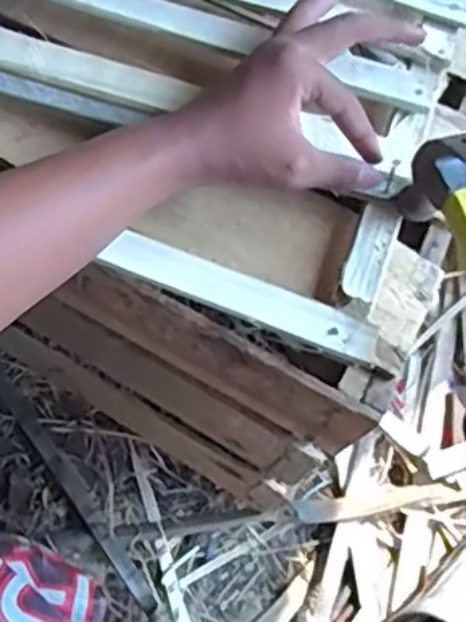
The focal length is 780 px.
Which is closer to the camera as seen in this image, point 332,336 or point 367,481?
point 332,336

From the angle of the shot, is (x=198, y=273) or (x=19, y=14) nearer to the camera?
(x=198, y=273)

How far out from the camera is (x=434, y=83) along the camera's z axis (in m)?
0.55

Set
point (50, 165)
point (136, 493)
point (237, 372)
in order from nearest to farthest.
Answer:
point (50, 165), point (237, 372), point (136, 493)

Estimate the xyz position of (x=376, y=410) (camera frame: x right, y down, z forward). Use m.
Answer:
(0.083, 0.056, 0.498)

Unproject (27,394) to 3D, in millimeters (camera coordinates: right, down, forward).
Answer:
(-217, 87, 824)

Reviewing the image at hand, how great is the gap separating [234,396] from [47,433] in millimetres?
311

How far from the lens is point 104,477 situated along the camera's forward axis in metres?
0.80

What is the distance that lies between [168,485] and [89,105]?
1.428 ft

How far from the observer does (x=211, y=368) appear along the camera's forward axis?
21.70 inches

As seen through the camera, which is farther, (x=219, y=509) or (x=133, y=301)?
(x=219, y=509)

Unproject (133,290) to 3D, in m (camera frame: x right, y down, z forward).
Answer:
(-0.065, -0.013, 0.505)

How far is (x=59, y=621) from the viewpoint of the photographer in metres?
0.57

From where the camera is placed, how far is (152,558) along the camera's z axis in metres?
0.79

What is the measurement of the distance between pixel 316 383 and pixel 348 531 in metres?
0.38

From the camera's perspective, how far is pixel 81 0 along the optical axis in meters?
0.53

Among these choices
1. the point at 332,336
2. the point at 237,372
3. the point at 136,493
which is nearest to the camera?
the point at 332,336

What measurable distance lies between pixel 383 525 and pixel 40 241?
0.54 m

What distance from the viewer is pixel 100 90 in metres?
0.52

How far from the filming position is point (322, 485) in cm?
84.6

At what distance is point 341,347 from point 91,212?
16.3 centimetres

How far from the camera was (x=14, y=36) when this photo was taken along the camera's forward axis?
513mm

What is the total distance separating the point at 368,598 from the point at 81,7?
60.2cm
